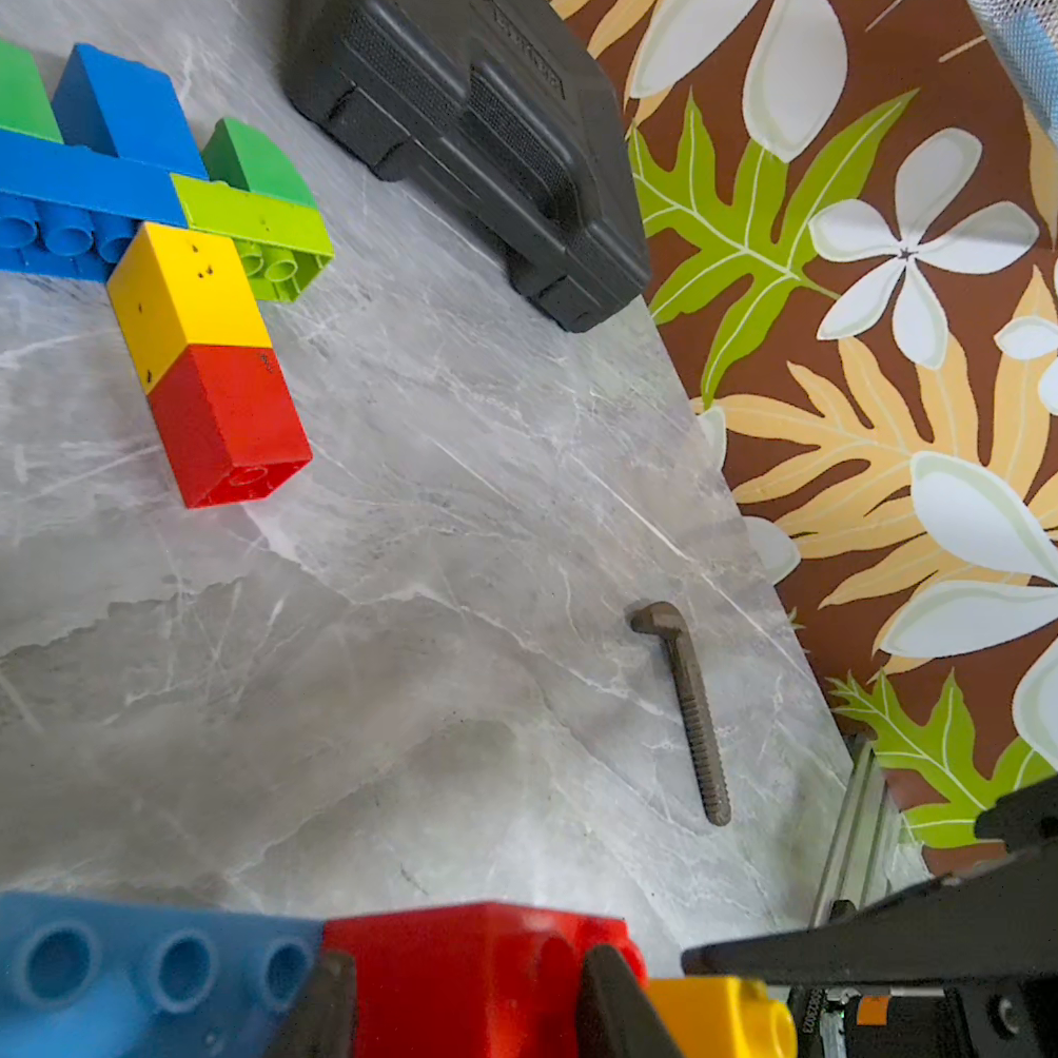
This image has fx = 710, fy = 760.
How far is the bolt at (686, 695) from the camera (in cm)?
39.6
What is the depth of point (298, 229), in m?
0.267
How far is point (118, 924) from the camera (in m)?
0.090
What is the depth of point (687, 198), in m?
0.621
